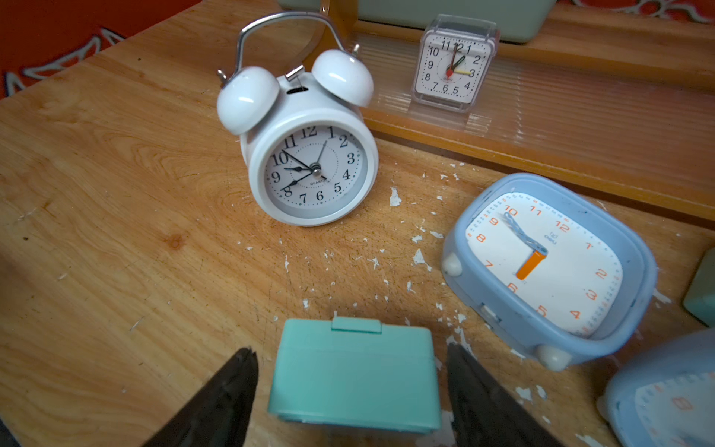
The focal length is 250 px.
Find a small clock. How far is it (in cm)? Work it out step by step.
Location: (547, 266)
Opposite edges: (503, 340), (592, 204)
Apparent span = √((592 - 503)² + (340 - 204)²) = 163 px
True span ≈ 9.7 cm
Depth = focal length × true span / apparent span = 250 × 9.7 / 163 = 14.9 cm
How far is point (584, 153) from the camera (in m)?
0.227
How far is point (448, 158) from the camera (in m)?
0.232
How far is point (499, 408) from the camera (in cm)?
6.5
